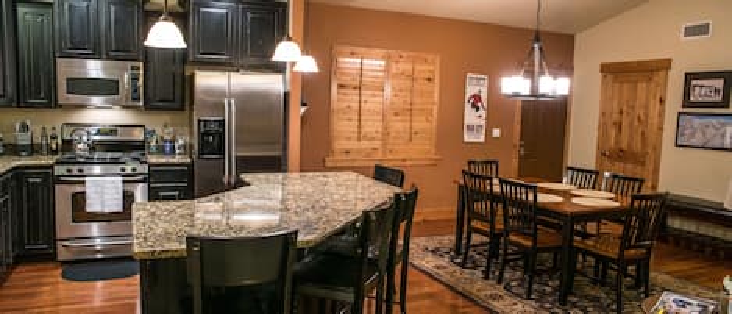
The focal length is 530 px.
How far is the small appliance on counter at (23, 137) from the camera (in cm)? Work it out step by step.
Opposite edges: (21, 120), (25, 155)
True span ~ 33.3 cm
Span in pixels = sqrt((25 - 21)**2 + (155 - 120)**2) = 35 px
Distance from the camera = focal length * true span / span in pixels = 530 * 33.3 / 35 = 504.3 cm
